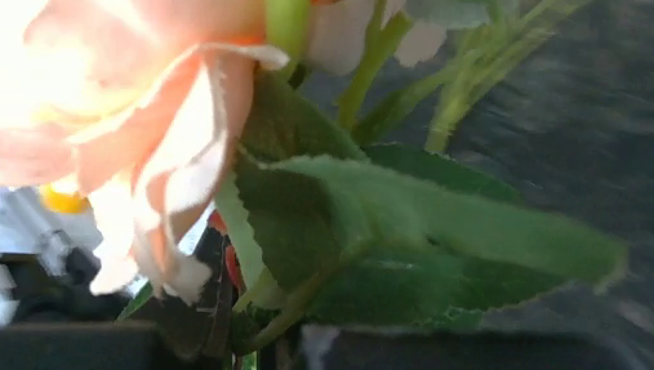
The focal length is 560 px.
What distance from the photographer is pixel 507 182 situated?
0.464m

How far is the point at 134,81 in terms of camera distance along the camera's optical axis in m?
0.090

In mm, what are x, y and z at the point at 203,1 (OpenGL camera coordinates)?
(-21, 31, -90)

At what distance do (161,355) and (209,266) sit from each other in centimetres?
6.8

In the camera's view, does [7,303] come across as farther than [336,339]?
Yes

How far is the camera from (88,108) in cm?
9.1

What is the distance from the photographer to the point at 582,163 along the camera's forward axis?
44.1 centimetres

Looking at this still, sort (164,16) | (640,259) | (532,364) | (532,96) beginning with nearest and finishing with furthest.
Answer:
(532,364), (164,16), (640,259), (532,96)

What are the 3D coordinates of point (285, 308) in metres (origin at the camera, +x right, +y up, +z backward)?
(-0.007, -0.019, -0.085)

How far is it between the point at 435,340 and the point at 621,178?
1.443 feet

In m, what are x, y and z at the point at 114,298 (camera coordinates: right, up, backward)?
(-0.257, -0.138, -0.652)

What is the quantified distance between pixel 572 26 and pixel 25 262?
22.19 inches

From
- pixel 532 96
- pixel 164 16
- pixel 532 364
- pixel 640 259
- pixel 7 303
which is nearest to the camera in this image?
pixel 532 364

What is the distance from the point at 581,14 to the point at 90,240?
592mm

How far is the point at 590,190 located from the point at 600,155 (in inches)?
1.06

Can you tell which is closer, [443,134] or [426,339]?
[426,339]

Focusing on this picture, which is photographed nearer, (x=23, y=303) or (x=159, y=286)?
(x=159, y=286)

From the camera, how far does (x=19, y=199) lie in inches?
31.07

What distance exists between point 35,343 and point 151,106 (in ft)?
0.201

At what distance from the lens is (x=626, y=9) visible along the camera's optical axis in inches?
16.60

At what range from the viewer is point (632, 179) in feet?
1.388

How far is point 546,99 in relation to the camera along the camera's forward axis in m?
0.461

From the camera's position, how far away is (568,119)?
45.0 centimetres
